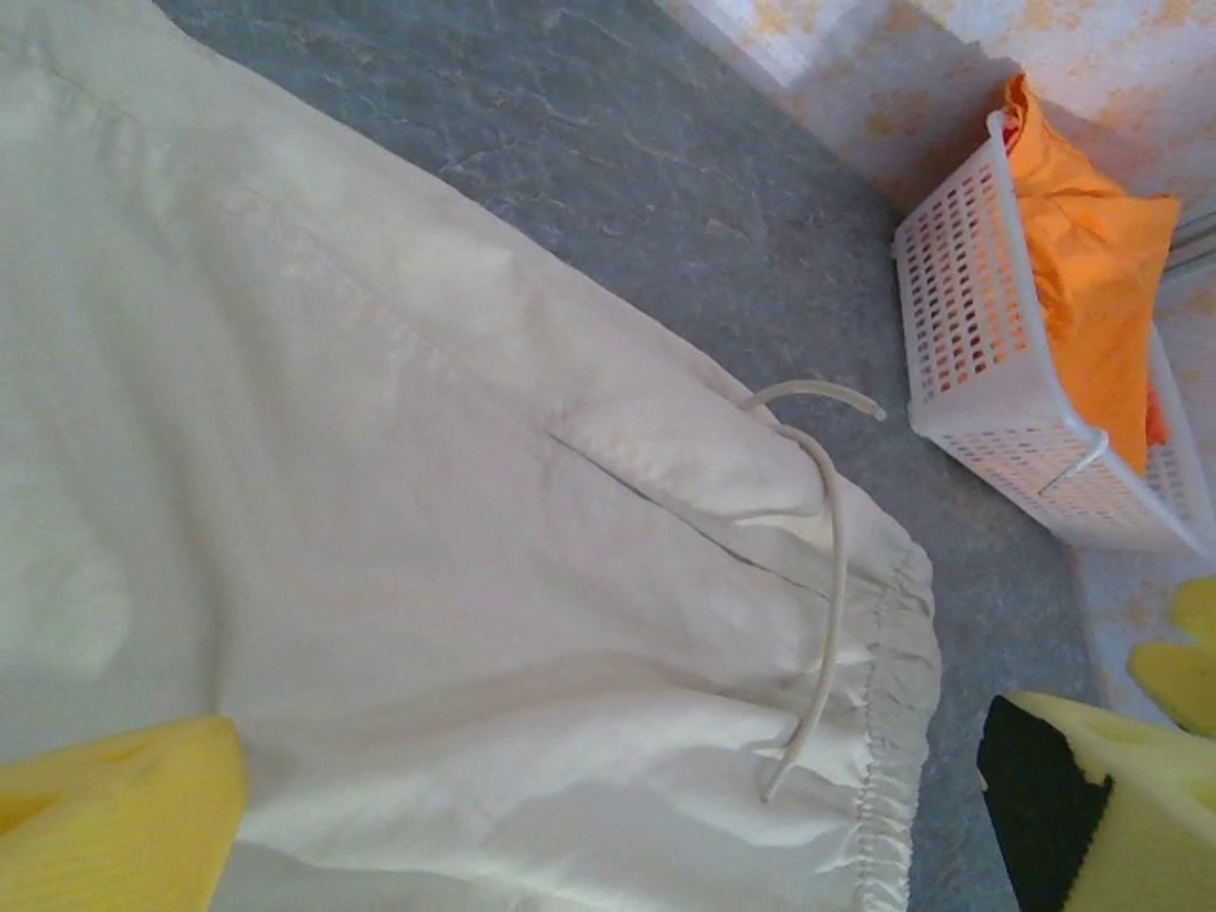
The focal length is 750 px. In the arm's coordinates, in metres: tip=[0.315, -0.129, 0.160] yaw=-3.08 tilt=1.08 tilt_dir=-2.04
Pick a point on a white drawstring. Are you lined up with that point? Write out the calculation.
White drawstring: at (800, 388)
Spot straight below the gripper: (267, 758)
Offset right in the picture ≈ 0.207 m
Offset up in the picture ≈ 0.163 m
Picture right, in the arm's axes = (cos(yaw), sin(yaw)) = (cos(-3.08), sin(-3.08)) = (-0.998, -0.062)
Picture up, in the arm's axes = (-sin(yaw), cos(yaw)) = (0.062, -0.998)
Move = offset right * picture right + offset up * picture up = 0.207 * (-0.998, -0.062) + 0.163 * (0.062, -0.998) = (-0.196, -0.176) m
New position = tip + move = (0.315, -0.129) + (-0.196, -0.176) = (0.119, -0.305) m
Length of the move = sqrt((-0.196)^2 + (-0.176)^2) = 0.263 m
Lined up (within 0.02 m)? 0.263 >= 0.02, so no
